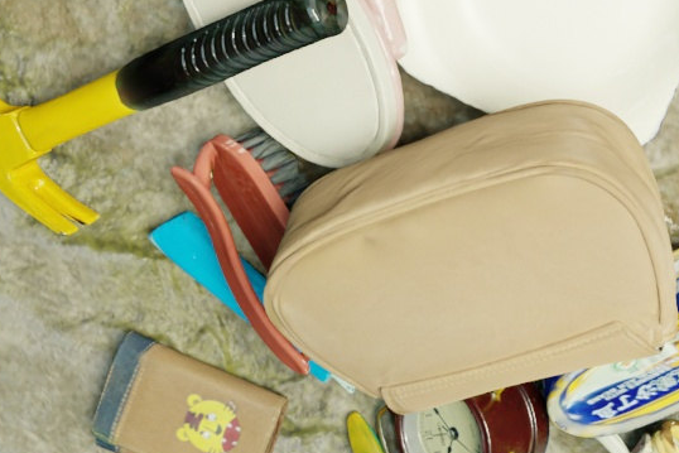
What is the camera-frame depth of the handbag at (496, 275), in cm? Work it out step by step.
Edge pixels: (264, 309), (664, 213)
True span parallel to the image plane ≈ 21.1 cm
Apparent span = √((664 - 264)² + (309 - 213)²) = 411 px
Focal length ≈ 1160 px
Distance = focal length × true span / apparent span = 1160 × 21.1 / 411 = 59.6 cm
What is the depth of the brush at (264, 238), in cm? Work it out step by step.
Edge pixels: (196, 156), (308, 374)
True span parallel to the image plane ≈ 14.4 cm
Apparent span = √((308 - 196)² + (374 - 156)²) = 245 px
Distance = focal length × true span / apparent span = 1160 × 14.4 / 245 = 68.2 cm
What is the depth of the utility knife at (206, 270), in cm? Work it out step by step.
Edge pixels: (161, 223), (334, 378)
True span parallel to the image plane ≈ 14.6 cm
Apparent span = √((334 - 161)² + (378 - 223)²) = 232 px
Distance = focal length × true span / apparent span = 1160 × 14.6 / 232 = 73.0 cm
